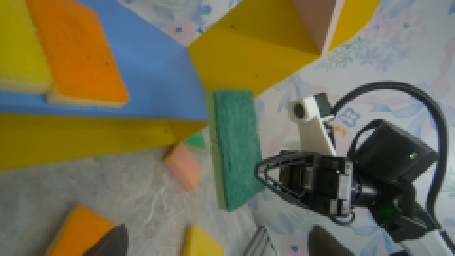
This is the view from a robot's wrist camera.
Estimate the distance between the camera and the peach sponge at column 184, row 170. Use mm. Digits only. 463
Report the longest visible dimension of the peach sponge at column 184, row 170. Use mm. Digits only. 109
